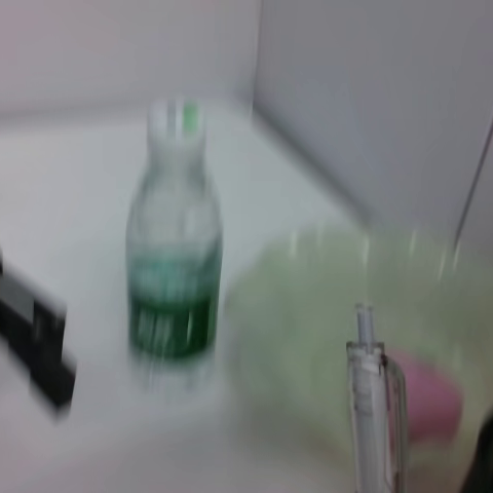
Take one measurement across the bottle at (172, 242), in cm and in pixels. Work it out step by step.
Real size ~ 5.7 cm
Edges: (126, 242), (222, 242)
Apparent size = 222 - 126 = 96 px
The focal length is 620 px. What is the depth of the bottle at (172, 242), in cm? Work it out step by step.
Depth = focal length * real size / apparent size = 620 * 5.7 / 96 = 36.8 cm
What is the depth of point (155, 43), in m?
0.736
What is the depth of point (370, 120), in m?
0.577
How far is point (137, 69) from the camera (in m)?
0.748
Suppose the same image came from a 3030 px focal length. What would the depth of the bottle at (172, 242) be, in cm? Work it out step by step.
Depth = focal length * real size / apparent size = 3030 * 5.7 / 96 = 179.9 cm
